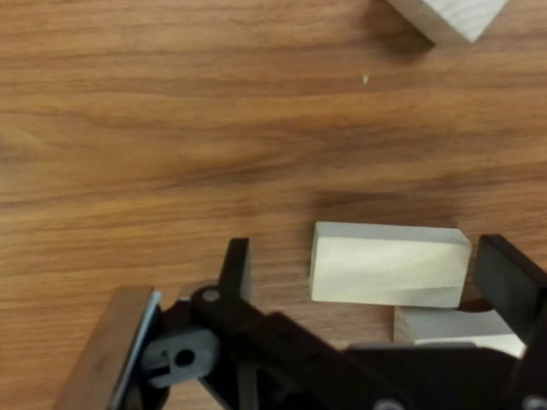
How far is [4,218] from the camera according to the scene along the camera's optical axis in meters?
0.185

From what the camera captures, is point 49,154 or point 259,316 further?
point 49,154

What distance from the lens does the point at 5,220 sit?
185 millimetres

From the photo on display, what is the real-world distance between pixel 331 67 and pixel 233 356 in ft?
0.363

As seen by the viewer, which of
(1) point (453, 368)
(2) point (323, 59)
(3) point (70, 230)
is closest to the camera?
(1) point (453, 368)

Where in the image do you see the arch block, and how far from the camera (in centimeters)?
(457, 325), 16.3 centimeters

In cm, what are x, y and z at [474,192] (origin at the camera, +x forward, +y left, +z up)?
(17.2, -8.5, 0.5)

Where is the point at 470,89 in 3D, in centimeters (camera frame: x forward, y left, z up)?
(15.9, -7.7, 4.5)

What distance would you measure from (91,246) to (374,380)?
14.9 centimetres

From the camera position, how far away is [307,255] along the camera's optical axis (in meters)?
0.185

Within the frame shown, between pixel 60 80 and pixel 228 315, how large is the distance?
119 millimetres

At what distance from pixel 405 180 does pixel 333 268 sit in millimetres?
48

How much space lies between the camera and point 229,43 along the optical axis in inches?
6.21

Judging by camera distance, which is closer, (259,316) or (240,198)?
(259,316)

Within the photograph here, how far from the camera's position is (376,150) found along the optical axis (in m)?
0.168

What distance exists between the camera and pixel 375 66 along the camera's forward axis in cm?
15.8

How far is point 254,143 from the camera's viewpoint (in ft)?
0.555

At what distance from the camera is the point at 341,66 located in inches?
6.23
